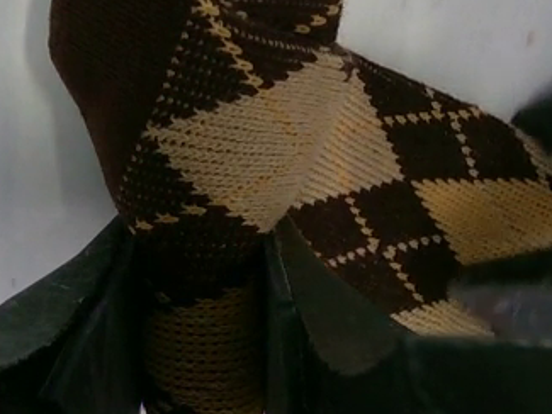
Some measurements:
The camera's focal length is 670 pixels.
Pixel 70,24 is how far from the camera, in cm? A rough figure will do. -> 11cm
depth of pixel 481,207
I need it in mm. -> 174mm
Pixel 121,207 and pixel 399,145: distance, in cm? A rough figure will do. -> 7cm
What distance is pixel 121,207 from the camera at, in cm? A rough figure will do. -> 11cm
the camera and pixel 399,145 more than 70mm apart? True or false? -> true
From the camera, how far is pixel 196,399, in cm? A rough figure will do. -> 12cm
